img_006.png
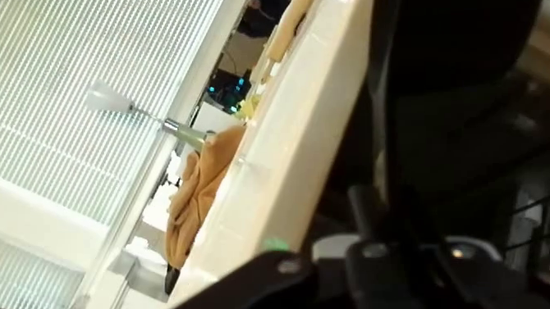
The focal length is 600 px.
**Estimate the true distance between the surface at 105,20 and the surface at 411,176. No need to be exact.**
2.1 meters.

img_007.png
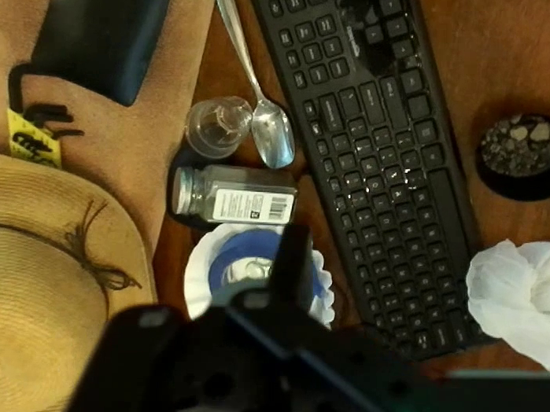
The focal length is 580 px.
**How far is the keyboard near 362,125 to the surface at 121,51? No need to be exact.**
0.2 meters.

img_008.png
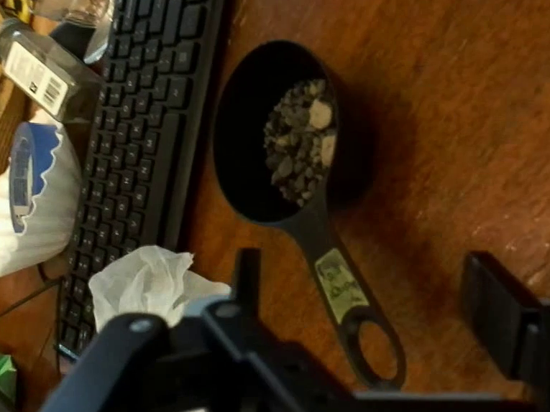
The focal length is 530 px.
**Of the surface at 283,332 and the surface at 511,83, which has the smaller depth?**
The surface at 511,83.

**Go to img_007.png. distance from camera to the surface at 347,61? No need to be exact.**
0.5 meters.

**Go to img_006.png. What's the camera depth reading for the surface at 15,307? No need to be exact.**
2.1 meters.

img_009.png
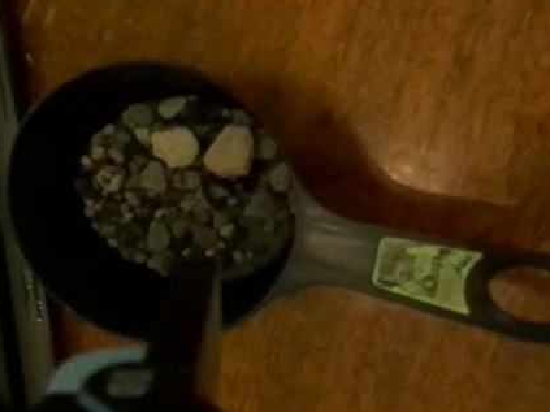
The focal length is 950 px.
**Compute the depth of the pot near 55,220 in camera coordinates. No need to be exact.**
0.3 meters.

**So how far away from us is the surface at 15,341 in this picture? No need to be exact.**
0.3 meters.

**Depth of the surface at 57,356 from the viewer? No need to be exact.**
0.3 meters.

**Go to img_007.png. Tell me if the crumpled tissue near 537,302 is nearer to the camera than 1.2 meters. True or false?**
True.

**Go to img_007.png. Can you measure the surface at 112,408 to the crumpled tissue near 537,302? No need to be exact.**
0.5 meters.

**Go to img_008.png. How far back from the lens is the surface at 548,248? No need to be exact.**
0.2 meters.

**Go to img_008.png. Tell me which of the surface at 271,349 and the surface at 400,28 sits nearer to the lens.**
The surface at 271,349.

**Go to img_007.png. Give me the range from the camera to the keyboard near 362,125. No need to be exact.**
0.5 meters.

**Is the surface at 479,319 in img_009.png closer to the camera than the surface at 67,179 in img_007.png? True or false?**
True.

